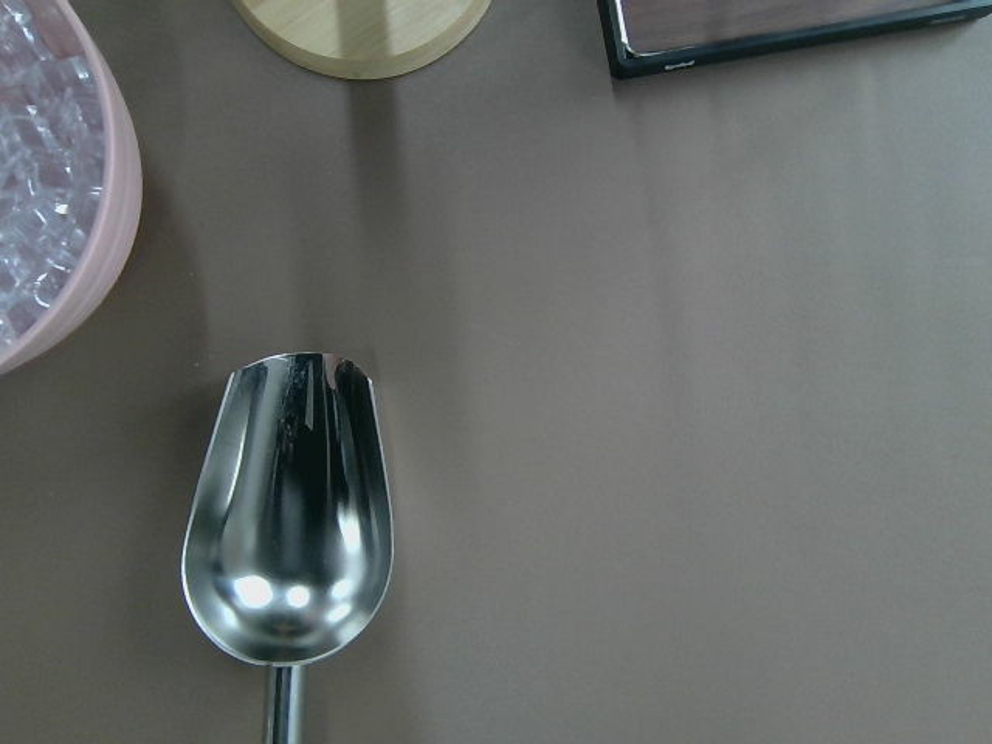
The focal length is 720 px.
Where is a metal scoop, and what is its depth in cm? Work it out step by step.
Location: (287, 551)
Edge pixels: (263, 664), (332, 355)
Size in the image = √((332 − 263)² + (664 − 355)²) = 317 px
Actual size ≈ 15.1 cm
Distance from the camera = focal length × actual size ÷ size in the image = 720 × 15.1 ÷ 317 = 34.3 cm
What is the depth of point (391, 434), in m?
0.38
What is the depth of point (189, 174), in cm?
37.9
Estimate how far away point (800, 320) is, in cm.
39.2
